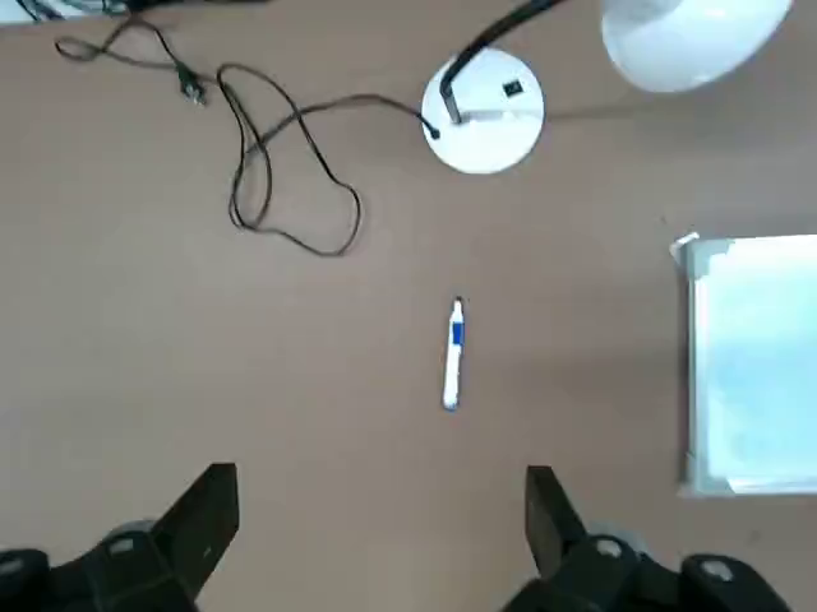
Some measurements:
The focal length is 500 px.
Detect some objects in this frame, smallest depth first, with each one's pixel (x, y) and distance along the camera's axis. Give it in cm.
clear plastic container: [752, 302]; 55.7 cm
white desk lamp: [487, 106]; 56.7 cm
white marker: [456, 325]; 59.2 cm
black power cord: [253, 143]; 60.6 cm

